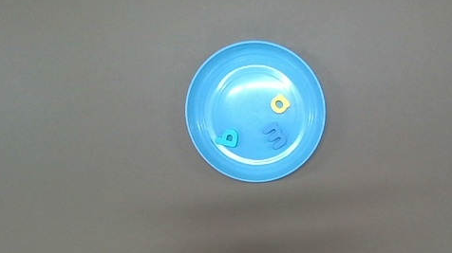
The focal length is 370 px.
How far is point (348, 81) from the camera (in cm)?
54.1
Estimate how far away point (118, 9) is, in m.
0.52
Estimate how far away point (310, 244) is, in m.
0.58
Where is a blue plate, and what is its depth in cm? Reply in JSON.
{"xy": [233, 86], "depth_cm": 53.2}
